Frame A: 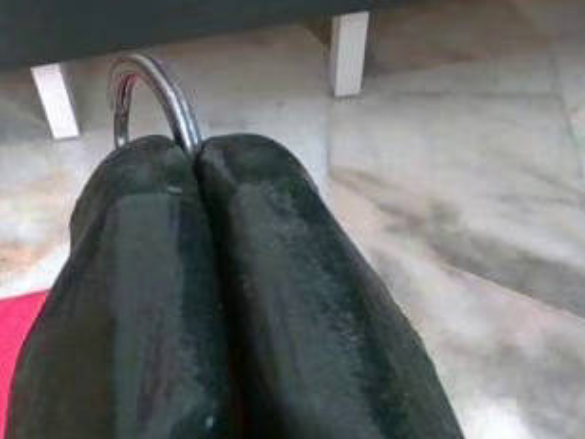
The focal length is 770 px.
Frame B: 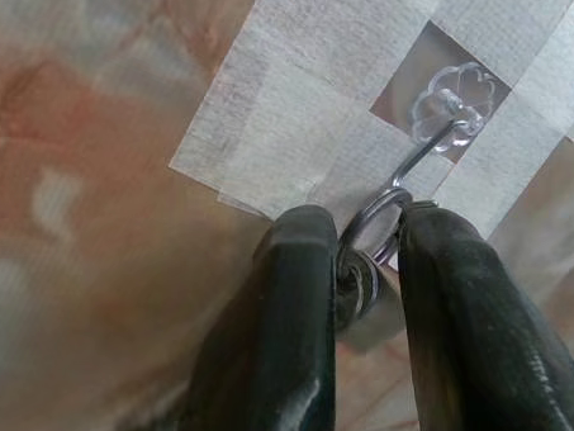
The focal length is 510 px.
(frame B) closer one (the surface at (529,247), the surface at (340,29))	the surface at (340,29)
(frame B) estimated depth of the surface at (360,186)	127mm
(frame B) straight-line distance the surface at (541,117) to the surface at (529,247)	52mm
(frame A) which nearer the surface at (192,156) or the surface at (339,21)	the surface at (192,156)
